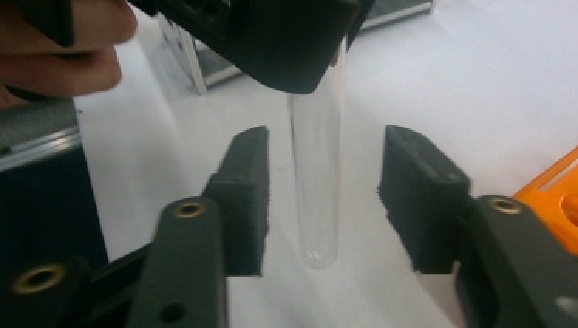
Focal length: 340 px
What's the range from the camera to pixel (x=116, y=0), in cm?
roughly 12.9 cm
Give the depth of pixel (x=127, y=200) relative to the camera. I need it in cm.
roughly 20.2 cm
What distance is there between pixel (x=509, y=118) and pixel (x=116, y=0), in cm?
roughly 24.6 cm
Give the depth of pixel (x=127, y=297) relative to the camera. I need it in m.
roughly 0.067 m
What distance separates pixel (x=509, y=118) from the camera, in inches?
roughly 9.1 in
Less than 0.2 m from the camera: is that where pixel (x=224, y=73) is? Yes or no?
no
